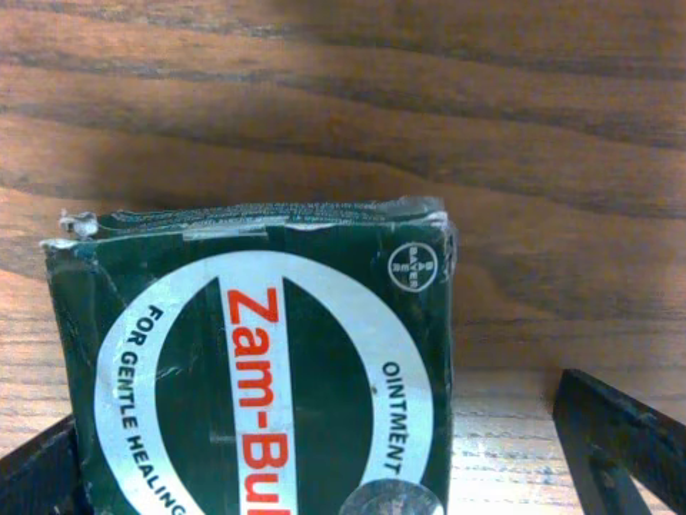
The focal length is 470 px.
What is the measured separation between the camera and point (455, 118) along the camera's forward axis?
86mm

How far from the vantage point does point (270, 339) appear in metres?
0.068

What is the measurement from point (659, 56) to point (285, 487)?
9.7cm

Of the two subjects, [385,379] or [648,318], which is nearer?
[385,379]

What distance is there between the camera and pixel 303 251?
66 millimetres

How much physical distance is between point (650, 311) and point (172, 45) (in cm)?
10.5

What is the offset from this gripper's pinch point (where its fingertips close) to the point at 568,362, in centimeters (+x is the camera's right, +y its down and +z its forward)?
(4.9, -1.3, 0.0)

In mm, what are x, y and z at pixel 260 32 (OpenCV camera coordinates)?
(-15, -41, 83)

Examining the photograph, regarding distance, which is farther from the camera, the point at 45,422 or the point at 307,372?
the point at 45,422

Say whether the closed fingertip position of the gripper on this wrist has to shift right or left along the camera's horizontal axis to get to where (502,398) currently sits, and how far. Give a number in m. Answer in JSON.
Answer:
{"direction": "right", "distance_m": 0.036}

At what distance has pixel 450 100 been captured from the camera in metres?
0.085

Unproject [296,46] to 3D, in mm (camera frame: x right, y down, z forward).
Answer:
(-8, -38, 83)

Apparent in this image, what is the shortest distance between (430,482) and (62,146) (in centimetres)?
8.9

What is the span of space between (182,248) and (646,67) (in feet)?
0.282

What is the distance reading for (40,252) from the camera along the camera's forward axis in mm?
91

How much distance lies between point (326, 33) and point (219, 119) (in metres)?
0.025

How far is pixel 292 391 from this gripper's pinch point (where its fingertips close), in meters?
0.030

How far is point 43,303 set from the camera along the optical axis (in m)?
0.093

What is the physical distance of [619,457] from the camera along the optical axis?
73 mm

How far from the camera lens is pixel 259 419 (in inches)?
2.74

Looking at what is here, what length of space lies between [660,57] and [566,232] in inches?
1.35

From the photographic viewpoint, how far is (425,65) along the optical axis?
0.084 meters

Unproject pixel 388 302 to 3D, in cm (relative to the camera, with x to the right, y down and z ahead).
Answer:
(0.6, 0.6, 6.8)
